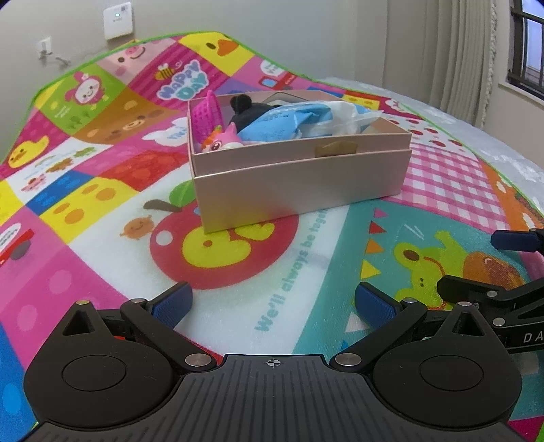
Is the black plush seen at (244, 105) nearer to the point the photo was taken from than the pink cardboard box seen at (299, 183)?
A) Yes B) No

B) No

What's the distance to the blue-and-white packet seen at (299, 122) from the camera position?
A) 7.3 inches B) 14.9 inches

A) 7.3 inches

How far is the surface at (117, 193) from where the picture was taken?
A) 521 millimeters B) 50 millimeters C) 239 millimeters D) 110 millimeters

C) 239 millimeters

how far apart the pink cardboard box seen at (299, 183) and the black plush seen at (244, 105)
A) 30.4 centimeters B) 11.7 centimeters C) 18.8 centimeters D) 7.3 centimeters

B) 11.7 centimeters

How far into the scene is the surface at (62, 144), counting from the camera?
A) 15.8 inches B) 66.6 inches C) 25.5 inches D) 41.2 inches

A) 15.8 inches

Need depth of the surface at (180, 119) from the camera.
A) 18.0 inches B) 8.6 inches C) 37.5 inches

A) 18.0 inches

